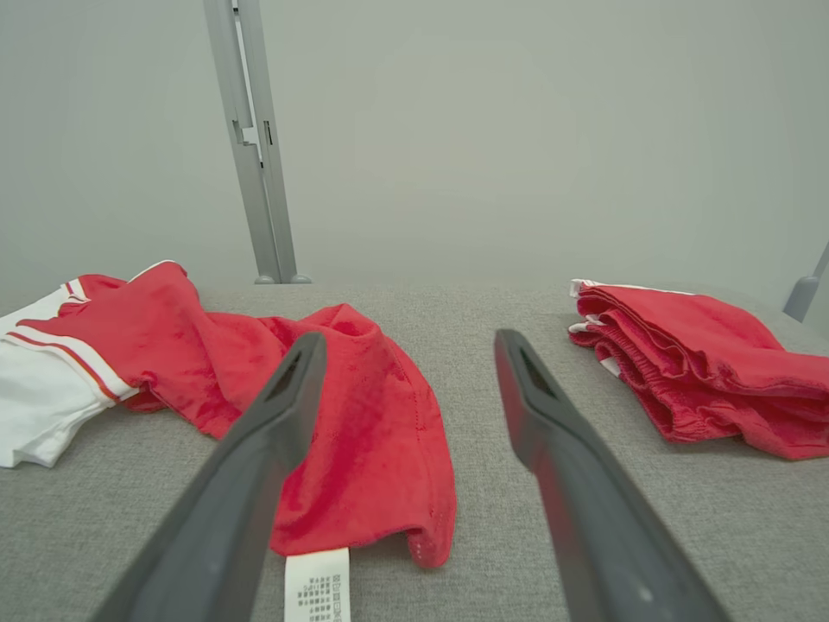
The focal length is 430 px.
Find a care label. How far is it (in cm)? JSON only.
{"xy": [315, 575], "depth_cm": 17.1}
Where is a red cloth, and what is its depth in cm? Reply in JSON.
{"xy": [723, 385], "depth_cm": 23.3}
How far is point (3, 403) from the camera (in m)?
0.28
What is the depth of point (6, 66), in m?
0.64
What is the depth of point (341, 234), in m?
0.75
